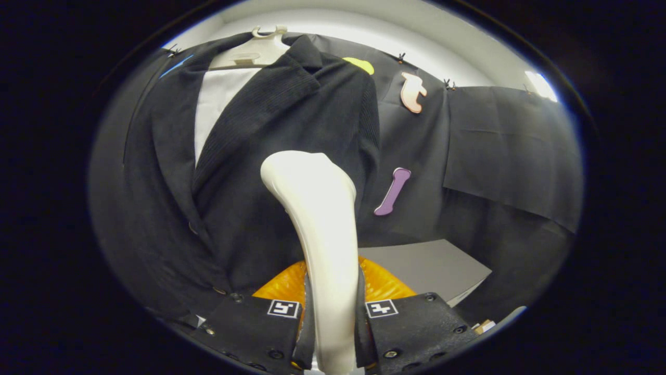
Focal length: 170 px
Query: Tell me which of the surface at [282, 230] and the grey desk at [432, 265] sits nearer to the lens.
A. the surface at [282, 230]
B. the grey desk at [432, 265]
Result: A
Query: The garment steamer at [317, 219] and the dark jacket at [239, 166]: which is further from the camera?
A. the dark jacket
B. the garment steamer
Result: A
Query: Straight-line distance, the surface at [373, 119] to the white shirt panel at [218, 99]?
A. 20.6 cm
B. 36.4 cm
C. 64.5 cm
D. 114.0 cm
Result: A
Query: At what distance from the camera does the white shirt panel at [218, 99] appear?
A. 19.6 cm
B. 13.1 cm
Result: B
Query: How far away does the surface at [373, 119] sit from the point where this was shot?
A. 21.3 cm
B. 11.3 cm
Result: A
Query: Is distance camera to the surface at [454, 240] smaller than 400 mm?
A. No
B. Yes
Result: A
